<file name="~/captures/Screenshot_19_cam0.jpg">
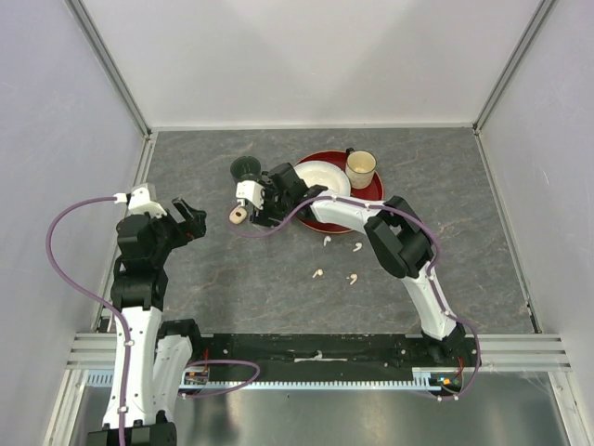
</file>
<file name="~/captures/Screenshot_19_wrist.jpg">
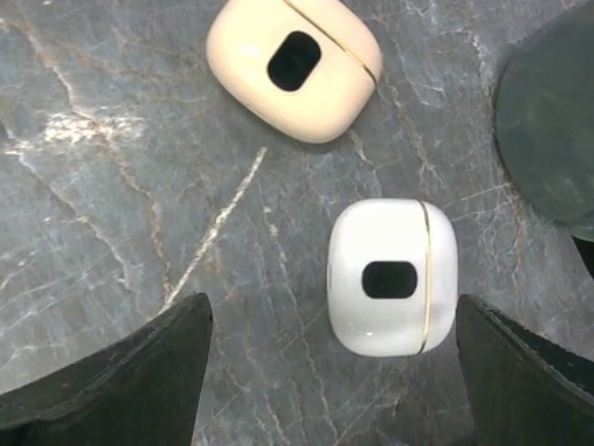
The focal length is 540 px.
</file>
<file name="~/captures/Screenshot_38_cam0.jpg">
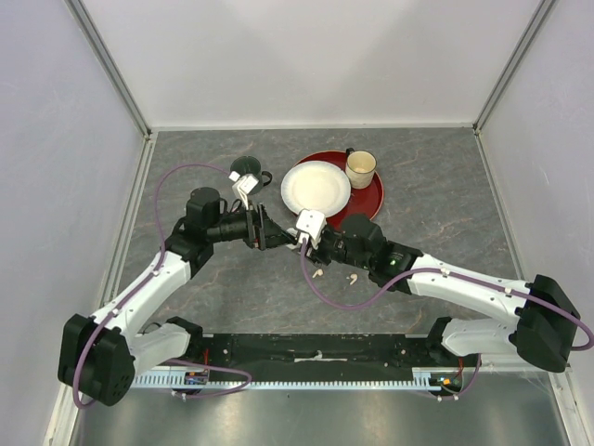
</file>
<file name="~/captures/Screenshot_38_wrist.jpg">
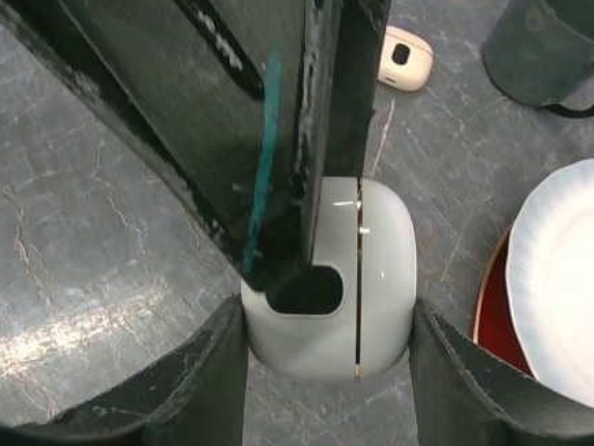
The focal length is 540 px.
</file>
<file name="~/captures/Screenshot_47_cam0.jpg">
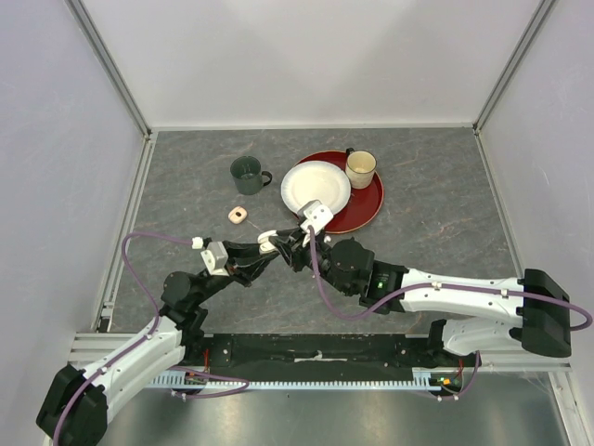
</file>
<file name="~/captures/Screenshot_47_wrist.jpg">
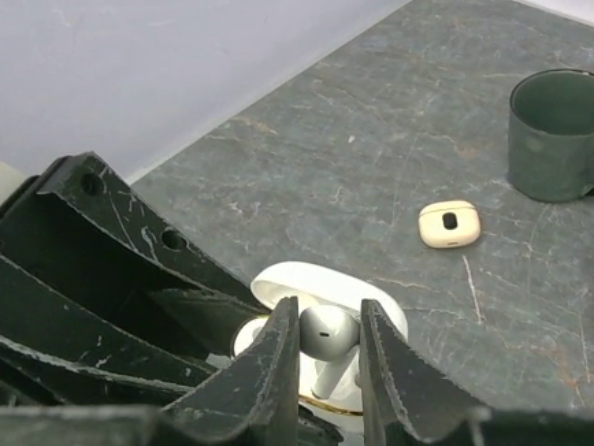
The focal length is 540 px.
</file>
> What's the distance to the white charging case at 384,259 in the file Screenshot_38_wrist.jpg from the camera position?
12.8 centimeters
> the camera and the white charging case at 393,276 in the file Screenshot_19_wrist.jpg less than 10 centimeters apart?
no
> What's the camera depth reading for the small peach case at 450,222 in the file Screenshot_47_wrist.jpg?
46.3 centimeters
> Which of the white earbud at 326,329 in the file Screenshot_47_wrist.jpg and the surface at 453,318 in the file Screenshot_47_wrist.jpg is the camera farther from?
the surface at 453,318 in the file Screenshot_47_wrist.jpg
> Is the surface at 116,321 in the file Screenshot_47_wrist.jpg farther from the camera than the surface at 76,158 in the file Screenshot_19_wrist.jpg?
yes
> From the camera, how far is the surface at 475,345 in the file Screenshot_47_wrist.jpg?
40.8 centimeters
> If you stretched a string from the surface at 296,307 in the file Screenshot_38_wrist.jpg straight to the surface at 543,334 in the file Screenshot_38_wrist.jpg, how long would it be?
24.0 centimeters
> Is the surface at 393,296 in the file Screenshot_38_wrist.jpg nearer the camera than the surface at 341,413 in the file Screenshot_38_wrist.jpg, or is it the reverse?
the surface at 393,296 in the file Screenshot_38_wrist.jpg
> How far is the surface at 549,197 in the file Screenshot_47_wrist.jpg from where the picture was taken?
47.0 centimeters
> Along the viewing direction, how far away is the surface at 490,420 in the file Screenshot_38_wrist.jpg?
6.8 centimeters
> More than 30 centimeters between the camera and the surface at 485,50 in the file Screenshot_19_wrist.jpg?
no
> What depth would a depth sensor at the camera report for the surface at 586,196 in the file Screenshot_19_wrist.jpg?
16.8 centimeters
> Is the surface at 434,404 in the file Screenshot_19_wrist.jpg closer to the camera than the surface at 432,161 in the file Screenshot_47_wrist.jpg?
yes
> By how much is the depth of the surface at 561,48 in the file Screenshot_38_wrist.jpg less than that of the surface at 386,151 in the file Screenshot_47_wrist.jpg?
21.3 centimeters
